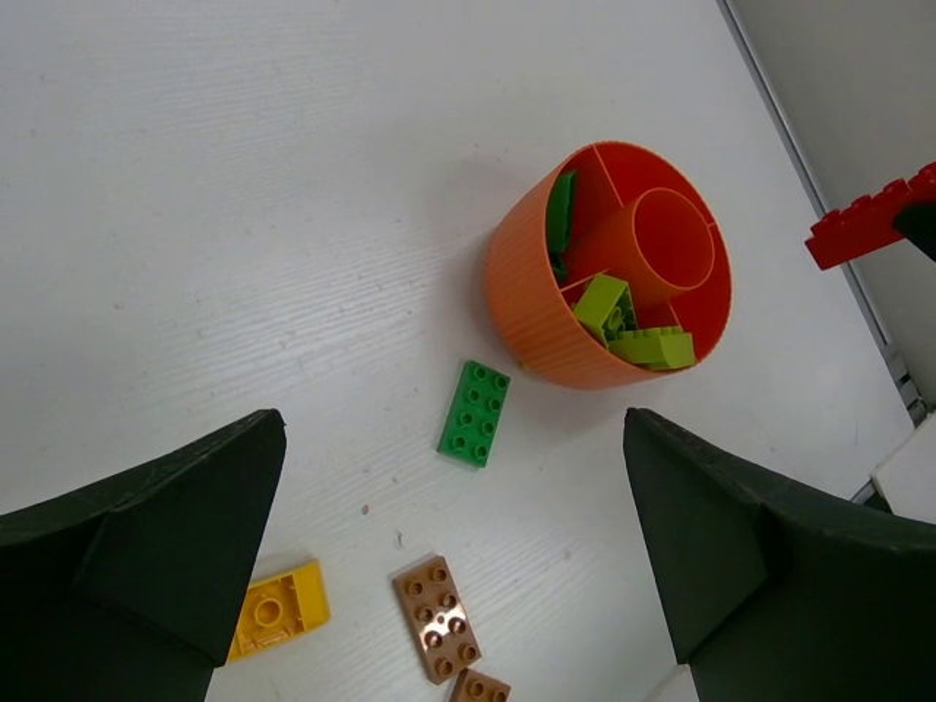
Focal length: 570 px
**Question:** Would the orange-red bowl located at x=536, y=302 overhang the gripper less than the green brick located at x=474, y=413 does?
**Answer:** no

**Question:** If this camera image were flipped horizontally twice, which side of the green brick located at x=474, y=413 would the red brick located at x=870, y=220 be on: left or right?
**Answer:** right

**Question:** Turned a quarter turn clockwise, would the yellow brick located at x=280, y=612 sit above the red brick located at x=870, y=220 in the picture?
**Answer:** yes

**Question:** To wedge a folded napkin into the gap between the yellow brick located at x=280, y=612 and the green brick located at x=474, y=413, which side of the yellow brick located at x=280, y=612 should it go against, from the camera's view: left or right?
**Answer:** right

